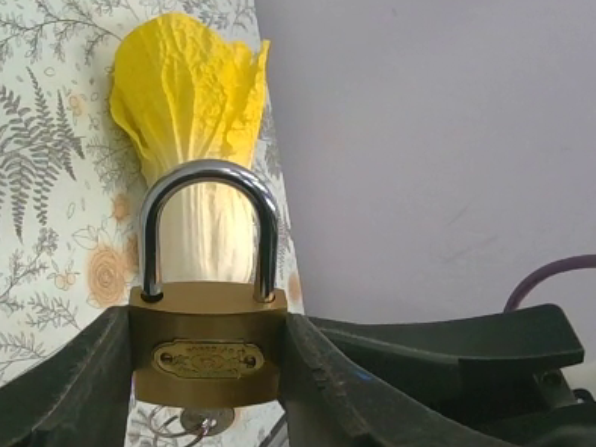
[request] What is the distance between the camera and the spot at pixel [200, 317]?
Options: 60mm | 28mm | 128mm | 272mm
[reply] 128mm
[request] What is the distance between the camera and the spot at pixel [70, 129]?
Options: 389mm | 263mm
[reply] 389mm
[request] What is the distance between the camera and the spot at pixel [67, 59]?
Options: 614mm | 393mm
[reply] 393mm
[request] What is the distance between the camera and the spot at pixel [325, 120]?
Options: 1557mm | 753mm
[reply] 753mm
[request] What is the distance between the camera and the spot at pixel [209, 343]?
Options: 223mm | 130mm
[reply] 130mm
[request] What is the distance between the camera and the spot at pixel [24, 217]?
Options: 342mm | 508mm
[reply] 342mm
